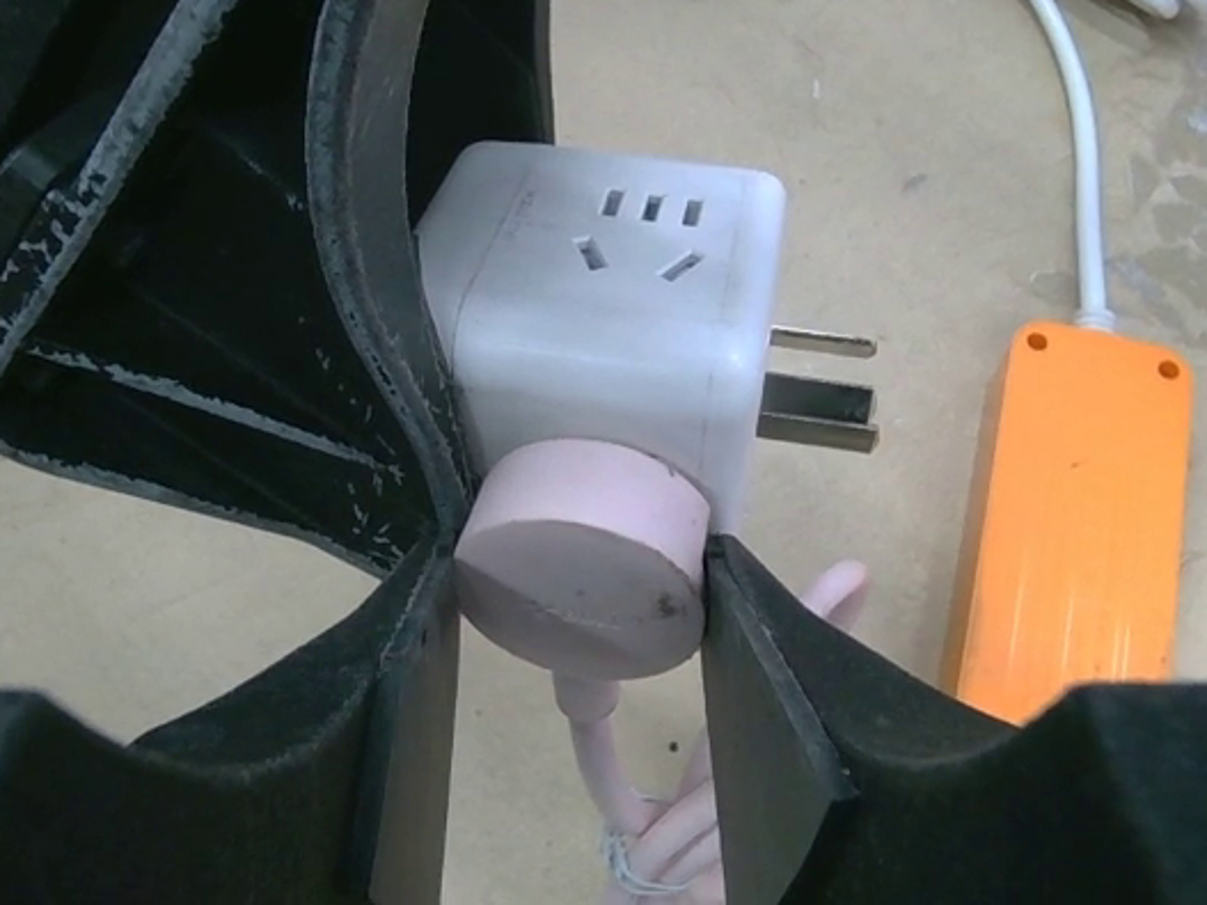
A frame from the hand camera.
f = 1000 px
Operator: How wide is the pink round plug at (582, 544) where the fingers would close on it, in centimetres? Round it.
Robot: 3cm
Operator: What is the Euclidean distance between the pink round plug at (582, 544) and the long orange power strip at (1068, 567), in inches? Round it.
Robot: 7in
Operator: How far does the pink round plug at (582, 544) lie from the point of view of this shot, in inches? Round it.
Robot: 5in
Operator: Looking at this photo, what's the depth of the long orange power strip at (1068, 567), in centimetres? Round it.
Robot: 26cm
